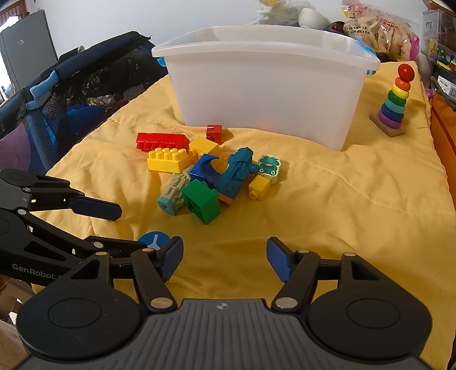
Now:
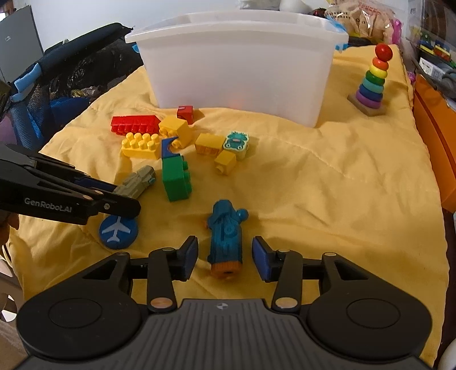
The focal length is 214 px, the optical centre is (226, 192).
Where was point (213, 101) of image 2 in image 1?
[242, 122]
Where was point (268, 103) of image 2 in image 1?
[298, 126]
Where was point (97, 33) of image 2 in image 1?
[115, 42]
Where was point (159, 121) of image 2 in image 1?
[188, 141]
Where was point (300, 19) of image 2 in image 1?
[326, 38]
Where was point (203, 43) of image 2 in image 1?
[236, 63]
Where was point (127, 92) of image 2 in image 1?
[149, 106]
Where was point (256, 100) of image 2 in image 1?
[286, 123]
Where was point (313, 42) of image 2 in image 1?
[346, 68]
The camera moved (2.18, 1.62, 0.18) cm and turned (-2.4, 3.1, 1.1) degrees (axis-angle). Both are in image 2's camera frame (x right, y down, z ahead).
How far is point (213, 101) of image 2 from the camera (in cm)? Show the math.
Match in image 1: (242, 122)
Lens distortion: too large to triangulate
Estimated depth ≈ 26.1 cm
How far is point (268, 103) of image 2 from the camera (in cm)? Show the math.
Match in image 1: (298, 126)
Lens distortion: too large to triangulate
Estimated depth ≈ 24.1 cm
